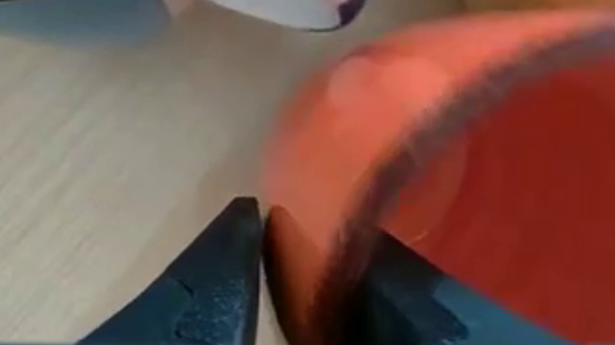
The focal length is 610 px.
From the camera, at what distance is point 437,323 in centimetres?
6.7

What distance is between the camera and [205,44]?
18.6 centimetres

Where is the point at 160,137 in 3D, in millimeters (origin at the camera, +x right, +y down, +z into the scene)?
(-46, -11, 186)

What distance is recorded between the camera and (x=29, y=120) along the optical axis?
18.1 cm

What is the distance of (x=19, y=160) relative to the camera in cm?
18.1

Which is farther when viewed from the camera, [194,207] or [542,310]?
[194,207]

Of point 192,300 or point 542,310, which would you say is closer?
point 192,300

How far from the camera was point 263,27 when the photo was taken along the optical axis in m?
0.188

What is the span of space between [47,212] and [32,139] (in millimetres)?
24

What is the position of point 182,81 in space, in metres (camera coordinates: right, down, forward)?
(-0.039, -0.029, 0.186)

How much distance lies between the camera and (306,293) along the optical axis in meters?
0.085

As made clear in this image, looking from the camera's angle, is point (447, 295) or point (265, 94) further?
point (265, 94)

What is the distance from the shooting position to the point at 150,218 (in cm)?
18.7

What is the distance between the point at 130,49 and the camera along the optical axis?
0.183 metres

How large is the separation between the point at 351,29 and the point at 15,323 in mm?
140

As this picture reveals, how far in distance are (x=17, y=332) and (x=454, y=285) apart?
0.157 m
